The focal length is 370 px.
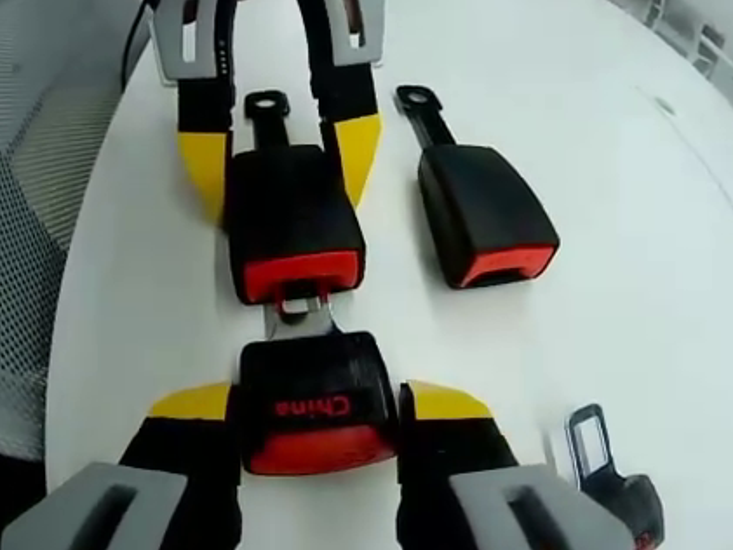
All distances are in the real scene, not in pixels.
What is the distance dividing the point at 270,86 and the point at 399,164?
11.1 centimetres

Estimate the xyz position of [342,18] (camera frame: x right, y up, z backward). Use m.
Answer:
(-0.006, 0.100, -0.120)

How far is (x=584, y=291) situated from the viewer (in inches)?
6.96

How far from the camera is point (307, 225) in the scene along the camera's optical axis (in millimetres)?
136

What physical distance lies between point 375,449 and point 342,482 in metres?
0.02

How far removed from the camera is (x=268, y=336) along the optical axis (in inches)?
5.42

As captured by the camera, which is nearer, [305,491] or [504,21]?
[305,491]

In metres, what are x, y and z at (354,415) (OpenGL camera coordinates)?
(-0.003, -0.043, -0.109)

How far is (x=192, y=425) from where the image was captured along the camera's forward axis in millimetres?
80

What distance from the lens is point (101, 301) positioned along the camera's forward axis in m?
0.13

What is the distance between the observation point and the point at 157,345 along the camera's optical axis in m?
0.13

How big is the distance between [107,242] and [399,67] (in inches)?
9.68

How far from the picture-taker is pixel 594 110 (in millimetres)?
293

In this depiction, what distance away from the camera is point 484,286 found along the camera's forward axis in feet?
0.54

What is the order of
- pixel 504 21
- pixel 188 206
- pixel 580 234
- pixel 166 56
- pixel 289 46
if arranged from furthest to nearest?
pixel 504 21 > pixel 289 46 > pixel 580 234 > pixel 188 206 > pixel 166 56

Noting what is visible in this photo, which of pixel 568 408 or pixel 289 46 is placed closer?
pixel 568 408

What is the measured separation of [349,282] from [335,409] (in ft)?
0.17

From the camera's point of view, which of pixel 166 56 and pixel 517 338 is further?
pixel 517 338

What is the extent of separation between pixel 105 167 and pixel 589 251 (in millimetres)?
293

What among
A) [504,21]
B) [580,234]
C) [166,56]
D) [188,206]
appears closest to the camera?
[166,56]

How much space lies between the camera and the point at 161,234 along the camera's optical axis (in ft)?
0.51

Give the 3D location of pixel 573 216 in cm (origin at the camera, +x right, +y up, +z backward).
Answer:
(13.4, 3.2, -20.7)
